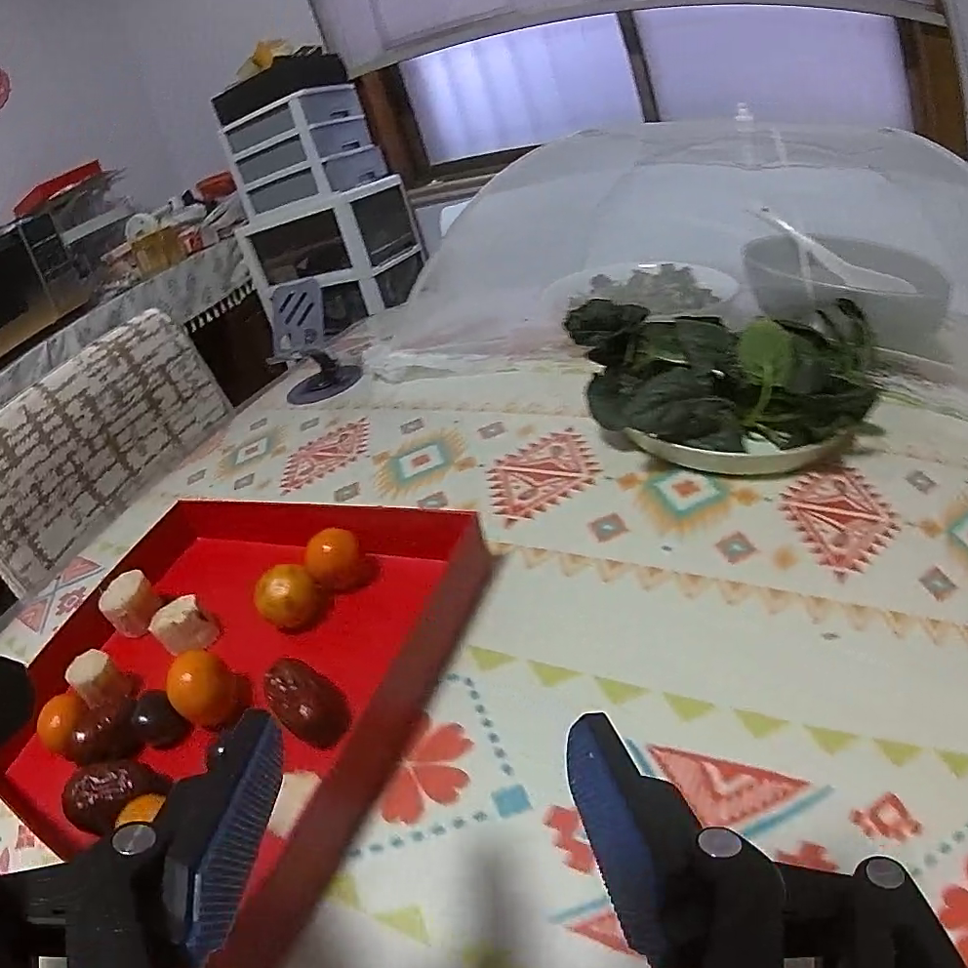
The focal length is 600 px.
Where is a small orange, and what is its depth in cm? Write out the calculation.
Position in the image: (336, 559)
Edge pixels: (334, 528), (334, 589)
Size in pixels = 589 - 528 = 61 px
True size: about 3.2 cm
Depth = focal length * true size / size in pixels = 600 * 3.2 / 61 = 31.5 cm
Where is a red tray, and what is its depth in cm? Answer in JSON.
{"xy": [212, 542], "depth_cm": 39.9}
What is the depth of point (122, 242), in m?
1.345
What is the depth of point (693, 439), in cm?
30.5
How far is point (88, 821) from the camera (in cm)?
22.1
